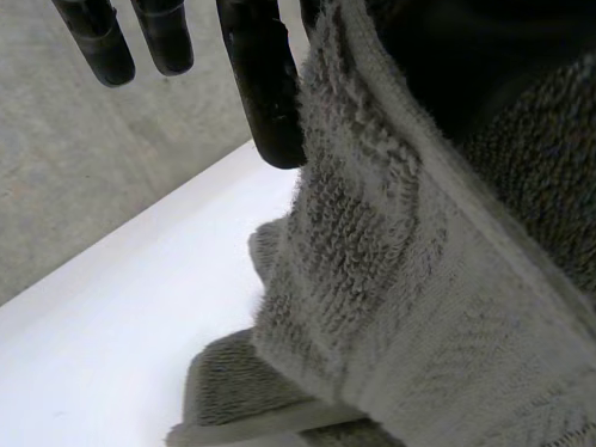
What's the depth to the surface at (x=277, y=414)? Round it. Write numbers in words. Eight inches.
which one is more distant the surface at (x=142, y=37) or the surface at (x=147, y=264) The surface at (x=142, y=37).
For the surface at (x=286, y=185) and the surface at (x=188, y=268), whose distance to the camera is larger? The surface at (x=286, y=185).
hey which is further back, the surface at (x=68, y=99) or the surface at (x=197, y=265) The surface at (x=68, y=99).
